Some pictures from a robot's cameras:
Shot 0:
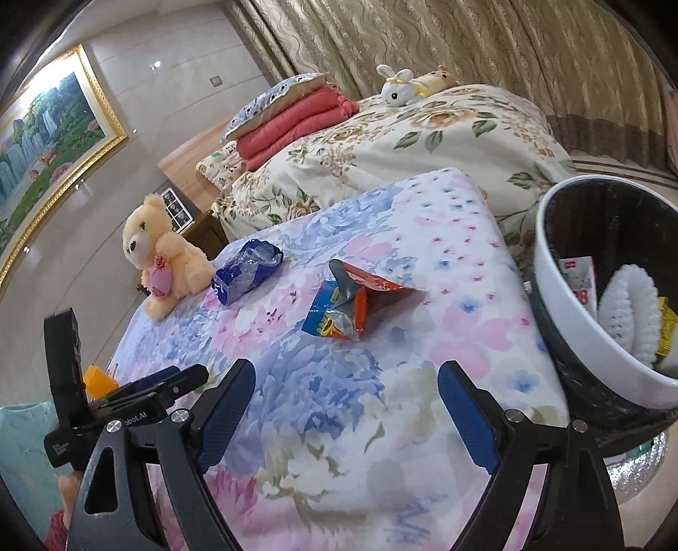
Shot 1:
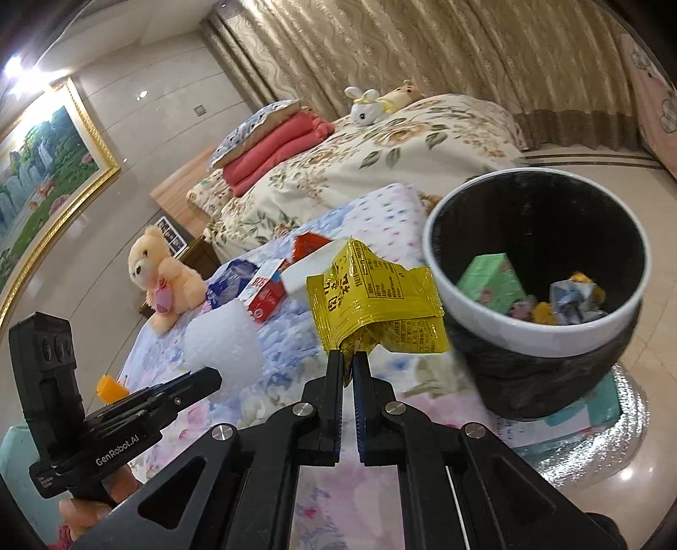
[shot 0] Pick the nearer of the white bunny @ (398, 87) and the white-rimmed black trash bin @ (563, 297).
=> The white-rimmed black trash bin
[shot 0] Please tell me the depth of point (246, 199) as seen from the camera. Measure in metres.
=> 1.067 m
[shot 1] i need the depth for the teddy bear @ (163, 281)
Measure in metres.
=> 0.445 m
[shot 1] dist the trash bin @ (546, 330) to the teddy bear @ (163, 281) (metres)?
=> 0.589 m
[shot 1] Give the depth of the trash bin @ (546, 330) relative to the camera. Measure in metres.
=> 0.107 m
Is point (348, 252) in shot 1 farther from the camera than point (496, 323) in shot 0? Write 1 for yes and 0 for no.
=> 0
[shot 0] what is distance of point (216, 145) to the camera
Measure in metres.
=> 1.309 m
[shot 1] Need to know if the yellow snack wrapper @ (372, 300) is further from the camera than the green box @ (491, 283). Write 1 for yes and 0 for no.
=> 0
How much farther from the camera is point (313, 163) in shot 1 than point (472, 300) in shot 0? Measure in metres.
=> 0.669 m
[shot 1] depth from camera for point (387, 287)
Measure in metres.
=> 0.119 m
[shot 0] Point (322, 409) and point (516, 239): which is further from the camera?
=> Point (516, 239)
